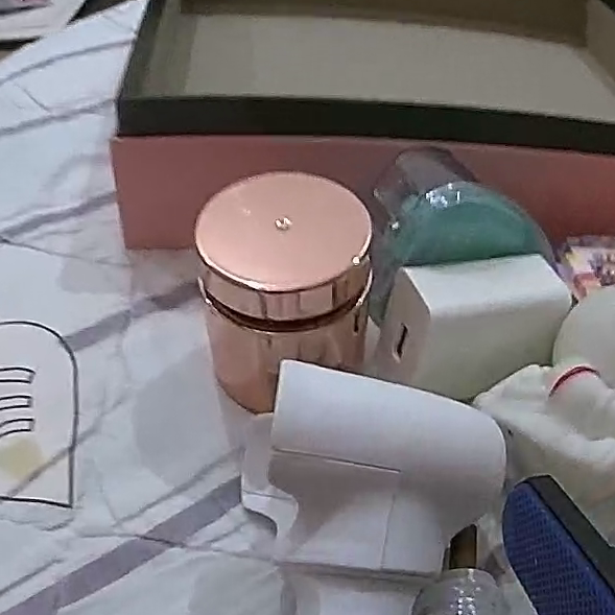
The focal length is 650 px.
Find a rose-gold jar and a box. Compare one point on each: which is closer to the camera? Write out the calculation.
Rose-gold jar: pixel (284, 242), depth ≈ 15.5 cm
Box: pixel (307, 49), depth ≈ 33.5 cm
Comparison: 15.5 < 33.5
Closer: rose-gold jar
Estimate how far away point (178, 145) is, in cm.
20.0
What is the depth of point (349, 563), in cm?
11.9
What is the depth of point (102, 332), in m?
0.197
